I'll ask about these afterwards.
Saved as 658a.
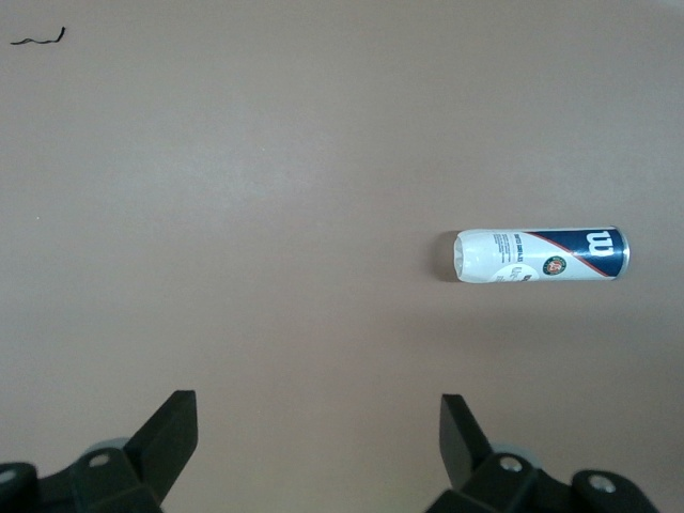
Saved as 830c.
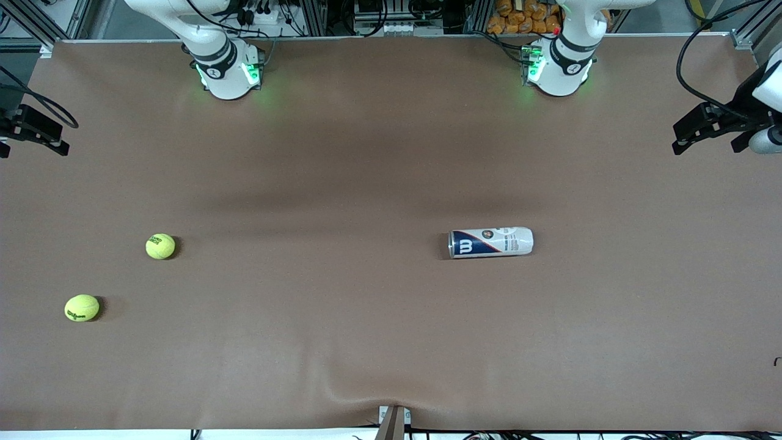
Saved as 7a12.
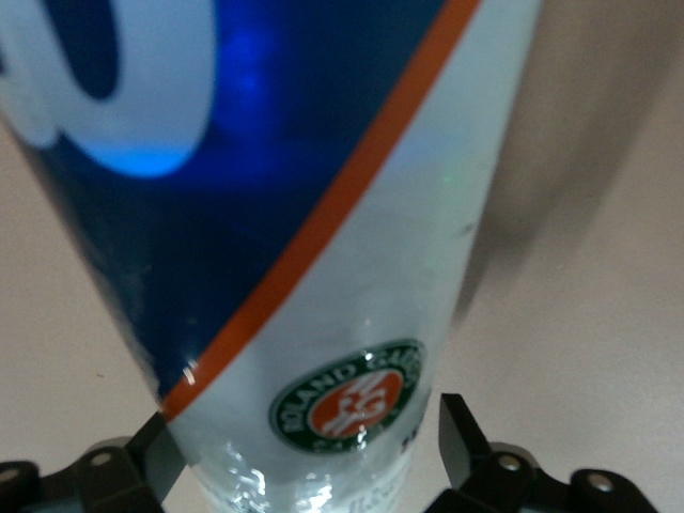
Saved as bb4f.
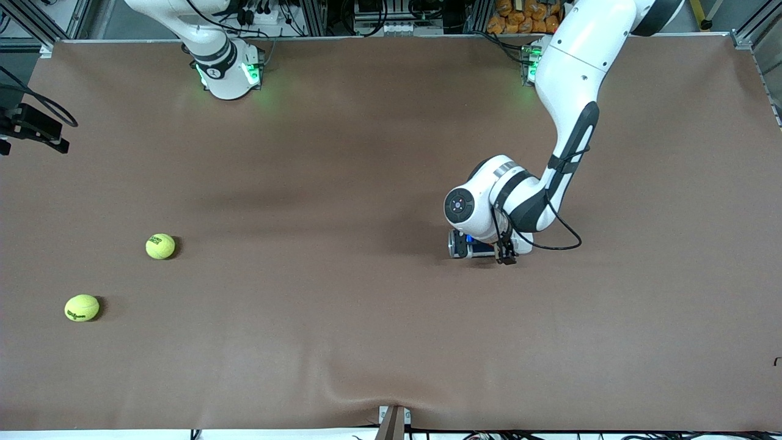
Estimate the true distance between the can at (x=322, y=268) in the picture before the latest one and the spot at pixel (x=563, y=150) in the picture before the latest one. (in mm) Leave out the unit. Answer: 79
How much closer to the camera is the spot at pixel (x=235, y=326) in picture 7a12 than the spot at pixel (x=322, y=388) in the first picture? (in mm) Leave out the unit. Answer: 565
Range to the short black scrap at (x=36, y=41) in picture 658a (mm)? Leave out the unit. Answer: 614
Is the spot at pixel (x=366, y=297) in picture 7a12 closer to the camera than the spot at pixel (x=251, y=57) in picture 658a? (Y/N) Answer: Y
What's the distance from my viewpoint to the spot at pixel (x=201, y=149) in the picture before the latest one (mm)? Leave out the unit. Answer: 72
